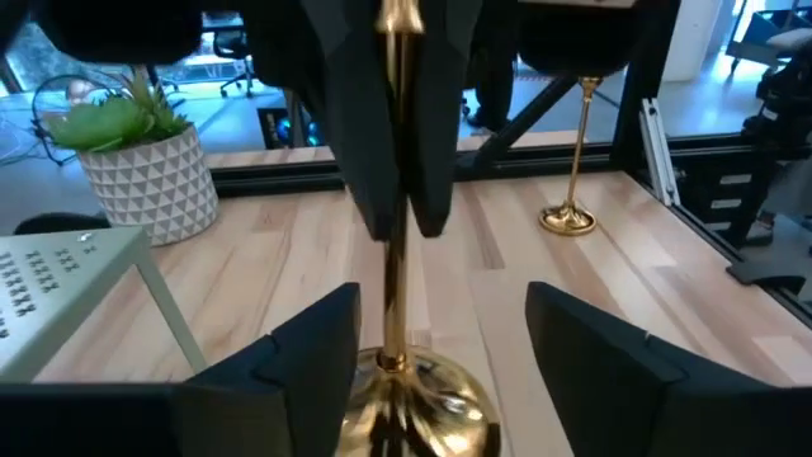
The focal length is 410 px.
Operator: What distance lies between the gold holder at (565, 220) and the tips of the gripper? Answer in a sentence.
Robot: Distance from the claw tips to the gold holder at (565, 220) is estimated at 432 mm.
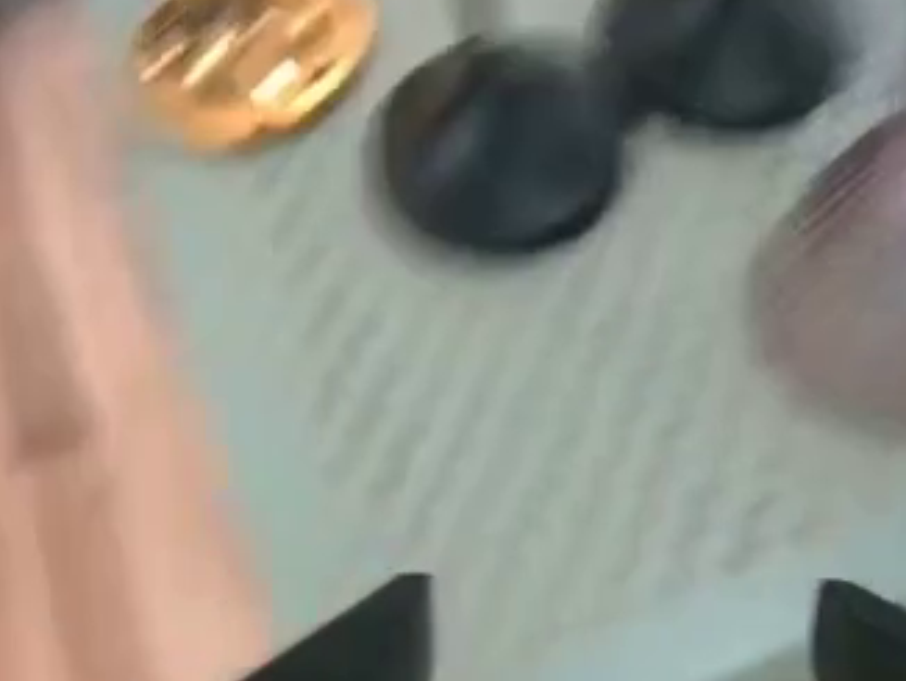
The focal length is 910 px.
Operator: What distance lies between the gold holder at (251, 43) and the tips of the gripper? Answer in a sentence.
Robot: Distance from the claw tips to the gold holder is estimated at 208 mm.
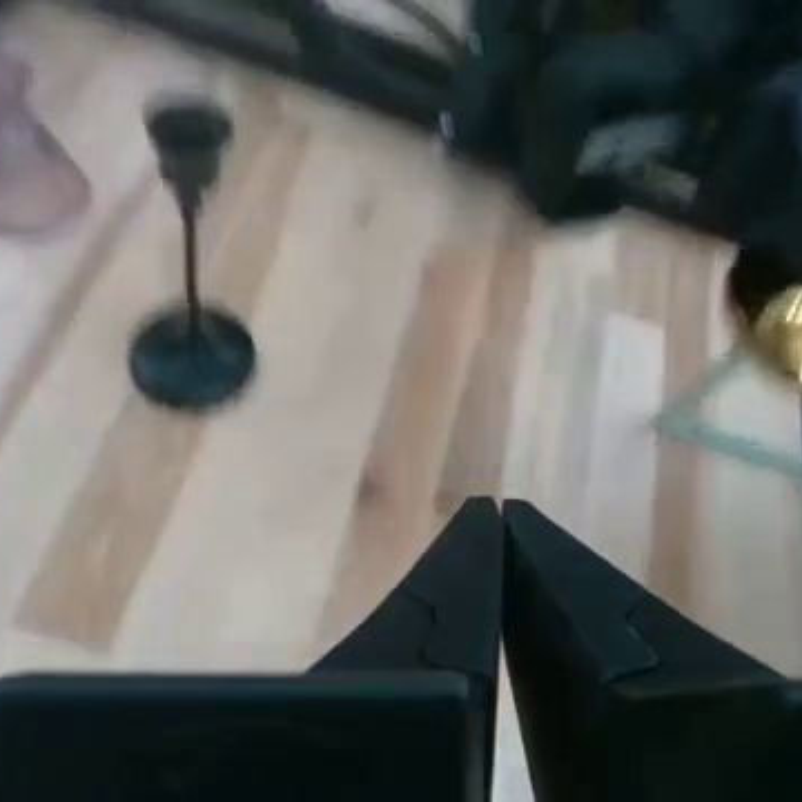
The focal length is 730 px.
Operator: What distance lies between the black candlestick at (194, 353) and the tips of the gripper? Answer in a sentence.
Robot: Distance from the claw tips to the black candlestick is estimated at 316 mm.
